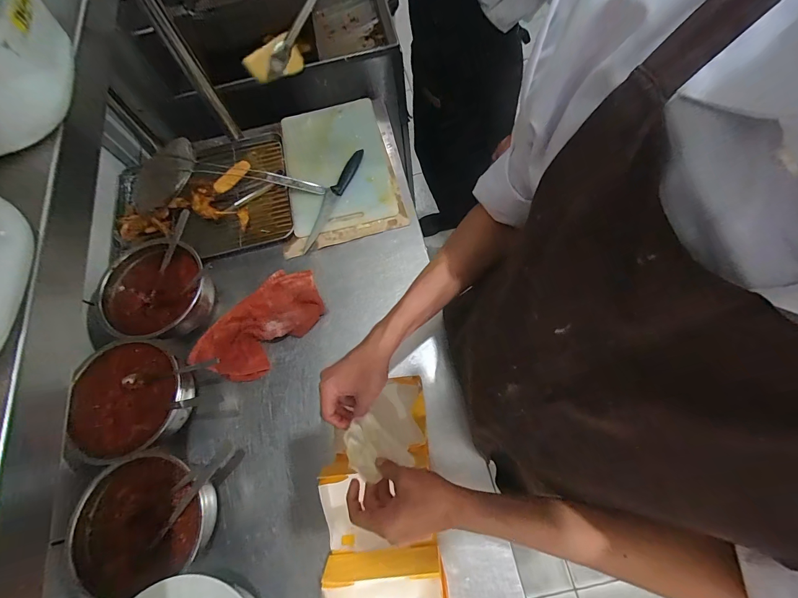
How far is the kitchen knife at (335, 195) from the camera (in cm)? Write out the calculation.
Edge pixels: (363, 149), (303, 251)
Physical span across the line of sight ≈ 26.2 cm
Span in pixels = √((363 − 303)² + (251 − 149)²) = 118 px
Focal length ≈ 350 px
Depth = focal length × physical span / span in pixels = 350 × 26.2 / 118 = 77.7 cm
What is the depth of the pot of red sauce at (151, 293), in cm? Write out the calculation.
Edge pixels: (95, 292), (216, 292)
Physical span across the line of sight ≈ 22.9 cm
Span in pixels = 216 − 95 = 121 px
Depth = focal length × physical span / span in pixels = 350 × 22.9 / 121 = 66.2 cm
